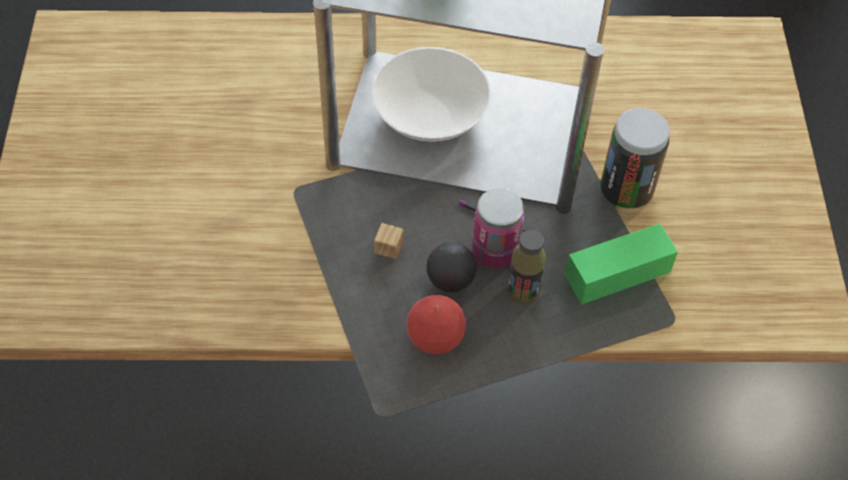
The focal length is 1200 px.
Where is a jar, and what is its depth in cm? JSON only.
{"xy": [497, 227], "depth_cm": 154.1}
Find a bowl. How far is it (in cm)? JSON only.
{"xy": [431, 93], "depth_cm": 178.3}
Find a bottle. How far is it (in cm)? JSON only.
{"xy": [527, 268], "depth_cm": 151.8}
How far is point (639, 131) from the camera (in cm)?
158.7
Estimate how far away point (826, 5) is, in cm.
318.4
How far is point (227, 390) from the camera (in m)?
2.509
